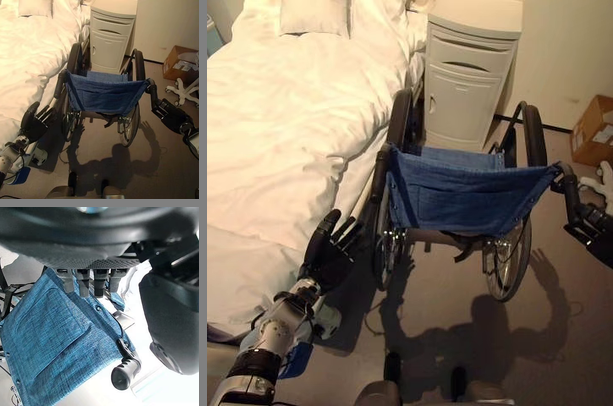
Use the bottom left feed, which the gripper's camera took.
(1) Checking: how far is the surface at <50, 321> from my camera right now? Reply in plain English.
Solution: Close to 400 millimetres.
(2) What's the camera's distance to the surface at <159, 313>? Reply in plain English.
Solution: Roughly 68 millimetres.
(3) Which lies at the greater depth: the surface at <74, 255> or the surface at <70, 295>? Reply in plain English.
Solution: The surface at <70, 295> sits farther back.
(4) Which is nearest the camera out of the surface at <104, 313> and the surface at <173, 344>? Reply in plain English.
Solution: The surface at <173, 344> is closest.
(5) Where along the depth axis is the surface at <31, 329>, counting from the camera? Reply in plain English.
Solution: The depth is 425 millimetres.
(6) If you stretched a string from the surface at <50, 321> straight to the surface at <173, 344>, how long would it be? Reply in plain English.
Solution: roughly 386 millimetres
